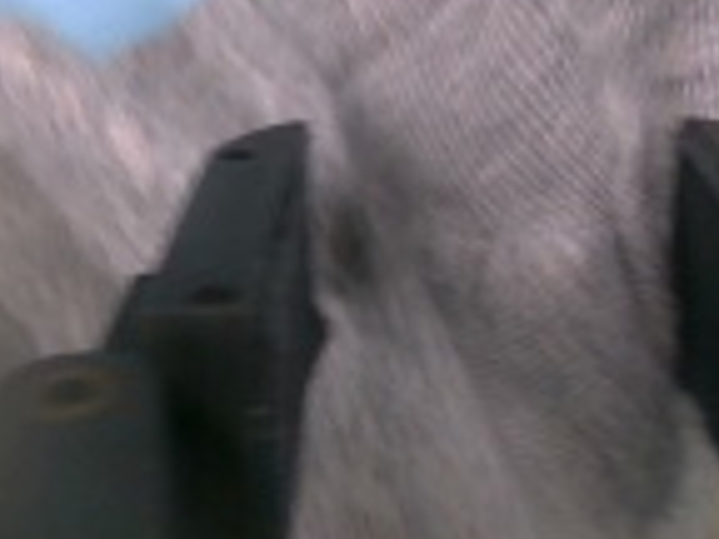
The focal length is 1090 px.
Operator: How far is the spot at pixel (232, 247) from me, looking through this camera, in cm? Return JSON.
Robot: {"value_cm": 8}
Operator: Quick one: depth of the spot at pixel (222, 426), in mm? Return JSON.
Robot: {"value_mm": 74}
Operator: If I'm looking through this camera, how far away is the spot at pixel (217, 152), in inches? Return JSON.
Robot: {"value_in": 4}
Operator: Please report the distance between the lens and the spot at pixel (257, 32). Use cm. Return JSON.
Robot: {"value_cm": 11}
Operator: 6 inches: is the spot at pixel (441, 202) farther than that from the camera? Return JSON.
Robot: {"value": false}
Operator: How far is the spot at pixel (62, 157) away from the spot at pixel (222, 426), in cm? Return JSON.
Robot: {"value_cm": 5}
